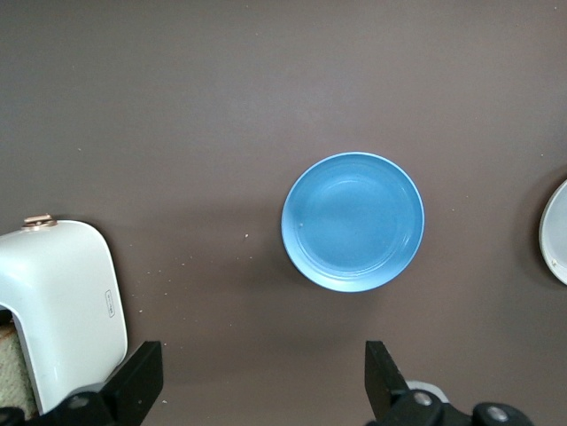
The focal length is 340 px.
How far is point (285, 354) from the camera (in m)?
0.53
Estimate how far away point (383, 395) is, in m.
0.12
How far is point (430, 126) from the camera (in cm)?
47.7
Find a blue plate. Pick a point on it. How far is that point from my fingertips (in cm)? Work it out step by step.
Where the fingertips would meet: pixel (265, 346), depth ≈ 16.4 cm
Blue plate: pixel (353, 219), depth ≈ 49.3 cm
Forward = object depth − fingertip depth = 49.3 − 16.4 = 32.9 cm
Right of the fingertips ≈ 10.6 cm
Down from the fingertips ≈ -5.8 cm
Distance = √(forward² + right² + down²) = √(32.9² + 10.6² + (-5.8)²) = 35.0 cm
